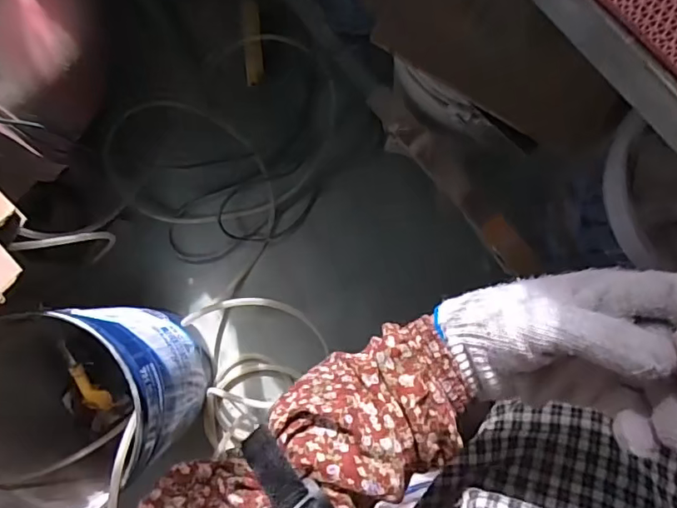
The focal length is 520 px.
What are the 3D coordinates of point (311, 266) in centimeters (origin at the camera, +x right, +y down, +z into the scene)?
(-5.3, 2.3, 99.5)

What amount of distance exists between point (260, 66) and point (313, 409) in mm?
761

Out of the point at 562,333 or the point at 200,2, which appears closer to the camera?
the point at 562,333

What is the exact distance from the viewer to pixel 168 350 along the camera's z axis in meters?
0.815

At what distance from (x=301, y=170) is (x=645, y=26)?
73.7 centimetres

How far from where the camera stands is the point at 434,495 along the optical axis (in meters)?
0.435

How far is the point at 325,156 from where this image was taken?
95.4 centimetres

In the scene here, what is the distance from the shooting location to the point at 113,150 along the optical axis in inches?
36.33

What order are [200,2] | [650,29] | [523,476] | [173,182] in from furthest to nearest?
1. [173,182]
2. [200,2]
3. [523,476]
4. [650,29]

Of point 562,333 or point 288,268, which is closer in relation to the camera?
point 562,333

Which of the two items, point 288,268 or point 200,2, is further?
point 288,268

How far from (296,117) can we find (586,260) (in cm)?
54.3

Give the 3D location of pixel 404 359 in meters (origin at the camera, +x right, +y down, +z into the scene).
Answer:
(0.041, 0.065, 0.323)

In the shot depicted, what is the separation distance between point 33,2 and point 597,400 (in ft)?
2.491

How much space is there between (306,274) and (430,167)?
13.38 inches

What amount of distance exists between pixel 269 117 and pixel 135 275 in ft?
1.319

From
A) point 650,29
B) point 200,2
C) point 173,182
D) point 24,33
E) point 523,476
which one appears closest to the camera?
point 650,29

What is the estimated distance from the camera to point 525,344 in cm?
28.8

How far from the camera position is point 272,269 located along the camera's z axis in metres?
0.996

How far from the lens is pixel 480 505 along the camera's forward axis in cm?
37.5

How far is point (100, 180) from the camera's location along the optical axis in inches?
39.32

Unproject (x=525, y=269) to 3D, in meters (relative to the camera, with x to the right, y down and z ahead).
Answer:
(0.275, 0.023, 0.765)

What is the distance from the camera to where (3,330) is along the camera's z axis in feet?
2.454
